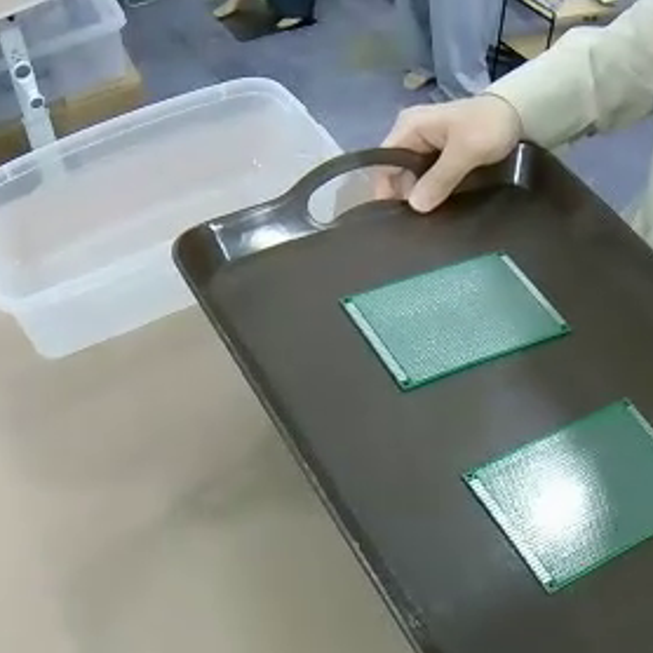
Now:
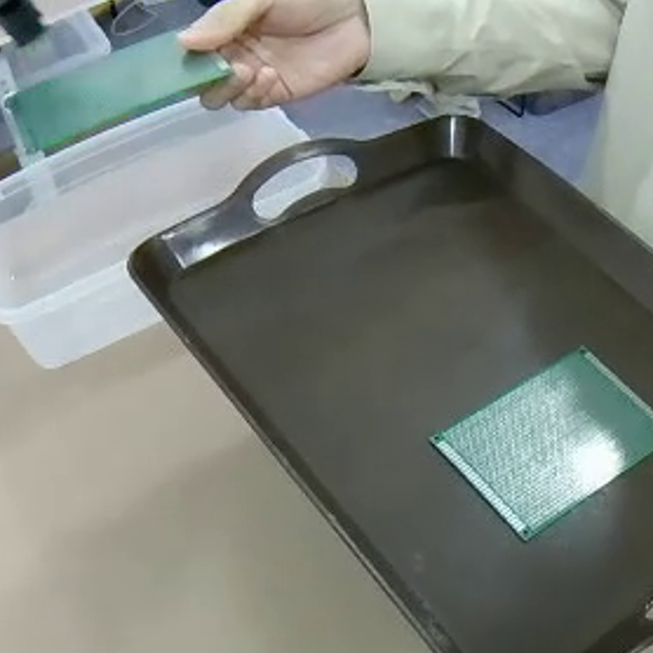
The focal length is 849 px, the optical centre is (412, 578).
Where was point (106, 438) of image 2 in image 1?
[108, 435]
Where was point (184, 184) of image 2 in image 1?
[197, 173]
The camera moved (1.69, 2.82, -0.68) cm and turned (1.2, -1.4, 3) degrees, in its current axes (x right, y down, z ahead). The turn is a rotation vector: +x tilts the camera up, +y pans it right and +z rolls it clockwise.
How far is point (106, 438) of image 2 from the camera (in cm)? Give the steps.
Match in image 1: (108, 435)
Lens distortion: too large to triangulate
Depth by eye ≈ 68.0 cm
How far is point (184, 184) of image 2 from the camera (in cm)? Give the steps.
Match in image 1: (197, 173)
Lens distortion: too large to triangulate
Depth by eye ≈ 82.2 cm
